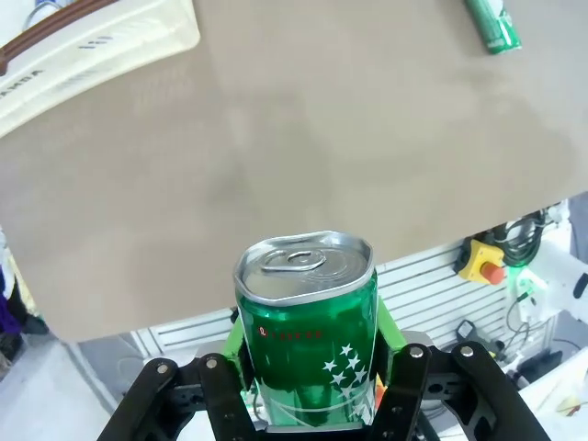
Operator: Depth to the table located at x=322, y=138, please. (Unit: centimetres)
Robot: 40.3cm
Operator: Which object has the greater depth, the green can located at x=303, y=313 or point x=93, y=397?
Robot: point x=93, y=397
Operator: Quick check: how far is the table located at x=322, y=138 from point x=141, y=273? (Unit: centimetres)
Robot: 30.2cm
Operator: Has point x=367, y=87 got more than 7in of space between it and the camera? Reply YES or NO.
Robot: YES
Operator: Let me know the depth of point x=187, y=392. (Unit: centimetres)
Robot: 9.4cm
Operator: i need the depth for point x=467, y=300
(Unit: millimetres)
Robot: 673mm
